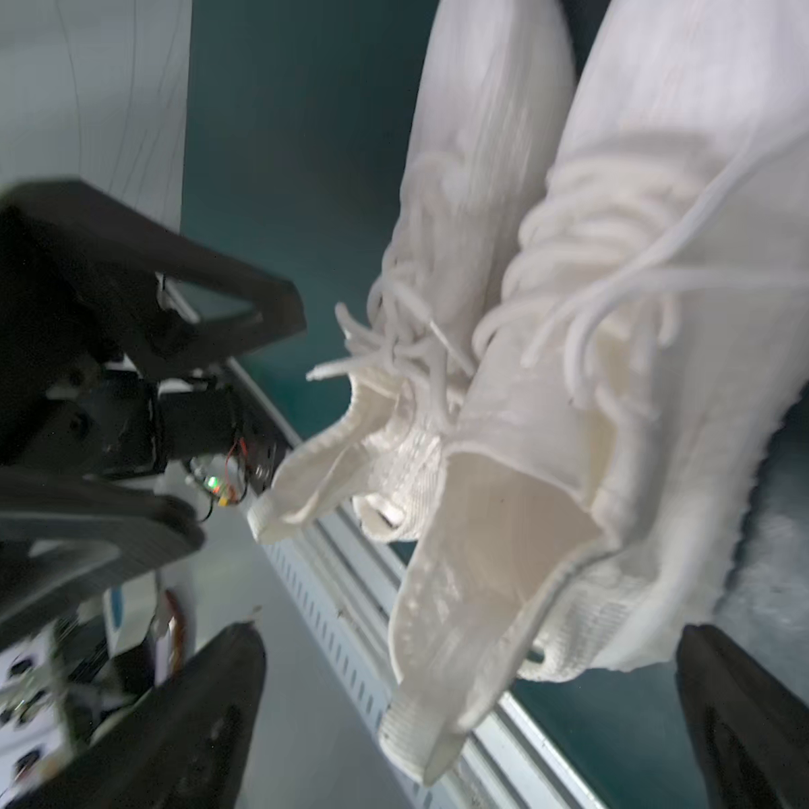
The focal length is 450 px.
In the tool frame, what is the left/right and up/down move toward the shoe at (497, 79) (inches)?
Move 0.6 inches to the right and 4.4 inches up.
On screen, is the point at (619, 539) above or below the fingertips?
In the picture, the point at (619, 539) is above the fingertips.
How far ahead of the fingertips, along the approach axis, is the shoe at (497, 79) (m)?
0.142 metres from the fingertips.
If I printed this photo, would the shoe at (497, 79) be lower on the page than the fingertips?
No.
